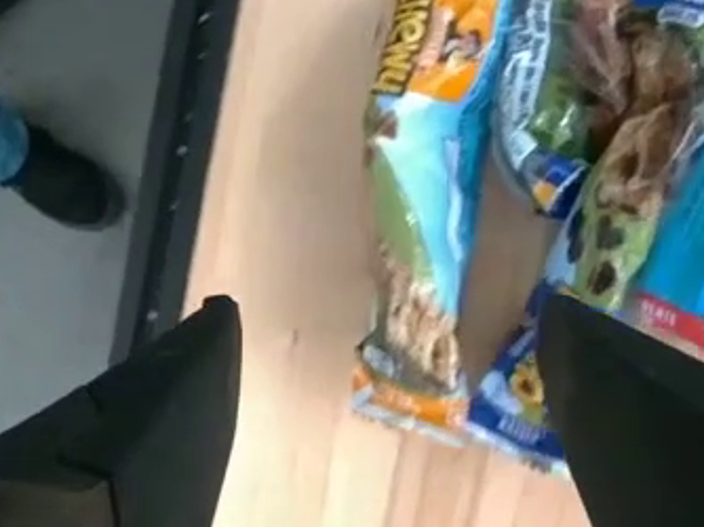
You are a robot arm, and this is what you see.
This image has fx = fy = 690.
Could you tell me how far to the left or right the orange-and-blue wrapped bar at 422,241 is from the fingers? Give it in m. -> right: 0.01 m
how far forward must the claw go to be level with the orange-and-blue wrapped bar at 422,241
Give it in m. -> 0.06 m
